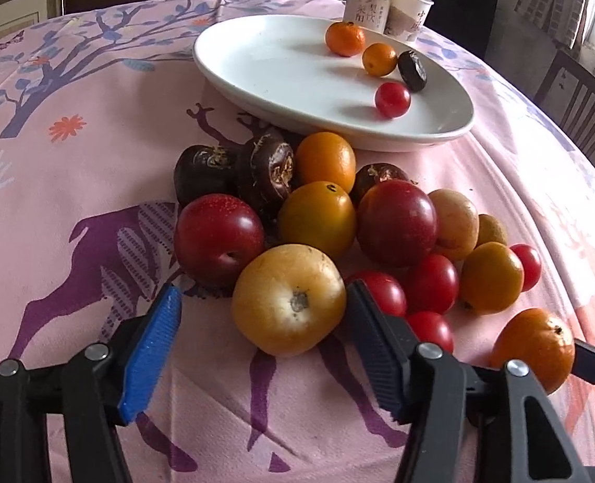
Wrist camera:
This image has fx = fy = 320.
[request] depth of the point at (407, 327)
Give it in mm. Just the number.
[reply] 90
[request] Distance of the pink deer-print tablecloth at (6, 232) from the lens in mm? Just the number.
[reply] 129
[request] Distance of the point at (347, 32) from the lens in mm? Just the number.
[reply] 288
